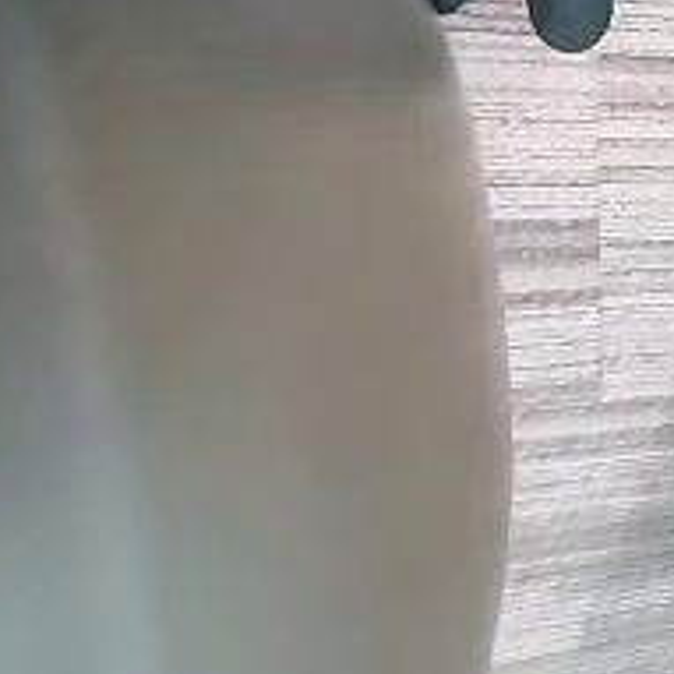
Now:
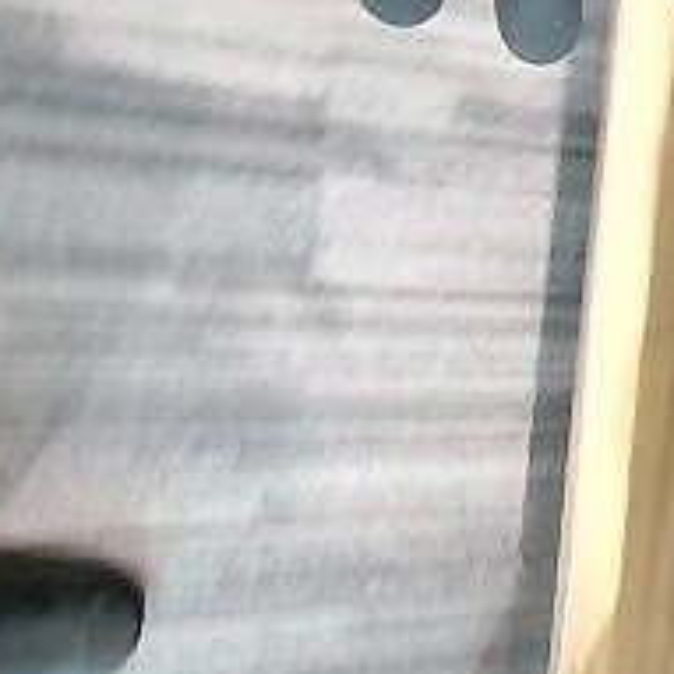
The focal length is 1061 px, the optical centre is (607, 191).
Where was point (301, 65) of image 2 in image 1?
[572, 190]
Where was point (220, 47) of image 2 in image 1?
[499, 182]
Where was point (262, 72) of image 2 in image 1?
[540, 201]
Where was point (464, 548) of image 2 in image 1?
out of view
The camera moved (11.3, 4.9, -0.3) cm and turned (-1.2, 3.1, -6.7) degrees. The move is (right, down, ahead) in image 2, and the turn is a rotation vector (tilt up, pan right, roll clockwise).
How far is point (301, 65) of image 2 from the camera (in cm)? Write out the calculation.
In image 1: (572, 190)
Lens distortion: small
With the camera's turn undone = (572, 190) rotated by (1.2, -3.1, 6.7) degrees = (516, 160)
Parallax in x = 516 − 301 = 215 px
Pixels from centre = 516 − 607 = -91 px
Depth = (focal length × move right − pixels from centre × move ahead) / parallax = (1061 × 11.3 − (-91) × (-0.3)) / 215 = (11989.3 − 27.3) / 215 = 11962 / 215 = 55.6 cm
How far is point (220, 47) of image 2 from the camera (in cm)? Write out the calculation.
In image 1: (499, 182)
Lens distortion: small
With the camera's turn undone = (499, 182) rotated by (1.2, -3.1, 6.7) degrees = (444, 144)
Parallax in x = 444 − 220 = 224 px
Pixels from centre = 444 − 607 = -163 px
Depth = (focal length × move right − pixels from centre × move ahead) / parallax = (1061 × 11.3 − (-163) × (-0.3)) / 224 = (11989.3 − 48.9) / 224 = 11940.4 / 224 = 53.3 cm
